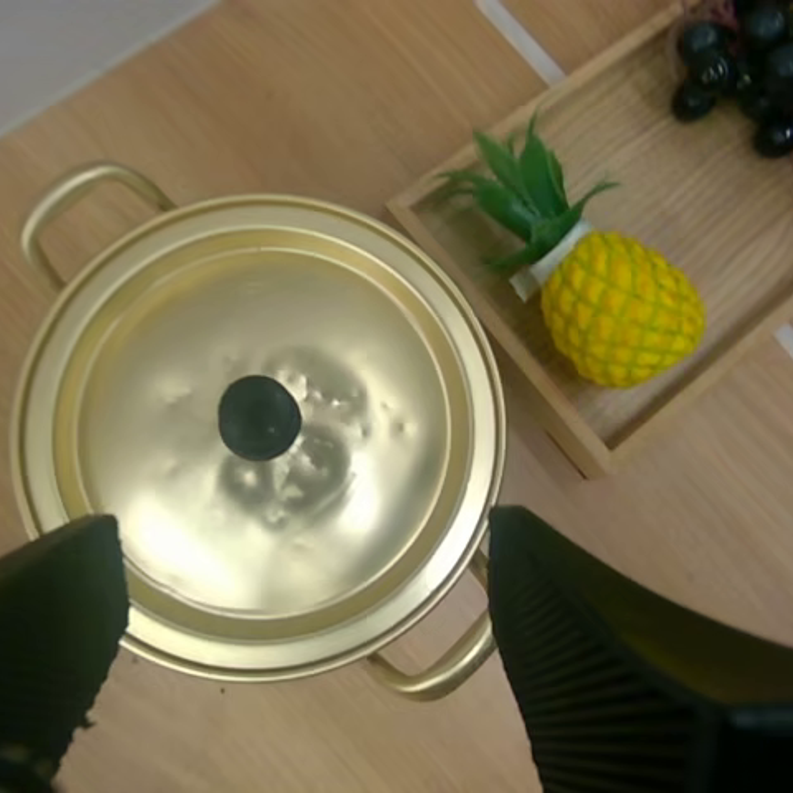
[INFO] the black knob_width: 27mm
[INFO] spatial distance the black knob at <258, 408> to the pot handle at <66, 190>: 102mm
